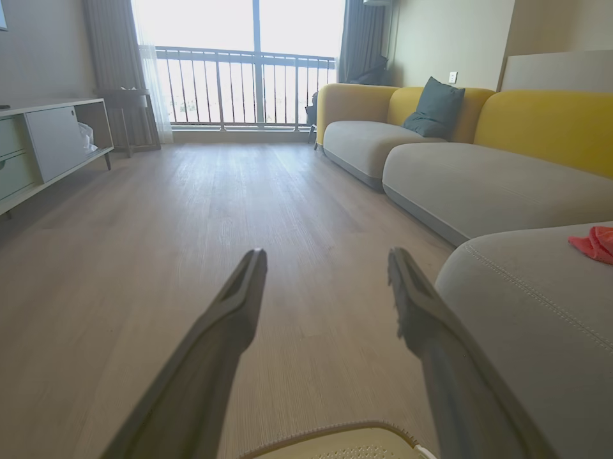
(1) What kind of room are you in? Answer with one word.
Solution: Lounge
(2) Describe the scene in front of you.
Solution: I'm looking low across a room with a pale wooden floor, with a yellow and grey sofa along the right side and a low cabinet on the left. At the far end, a large bright window with a railing is framed by curtains. Two dark gripper fingers show in the foreground, with part of a cream-coloured object at the bottom edge.
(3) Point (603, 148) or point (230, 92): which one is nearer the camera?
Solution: Going with point (603, 148).
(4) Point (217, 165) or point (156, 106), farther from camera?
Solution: Point (156, 106) is farther.
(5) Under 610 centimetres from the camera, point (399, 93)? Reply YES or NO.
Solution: YES
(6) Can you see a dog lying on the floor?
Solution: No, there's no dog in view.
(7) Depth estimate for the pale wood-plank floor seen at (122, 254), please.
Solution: Around 125 centimetres.
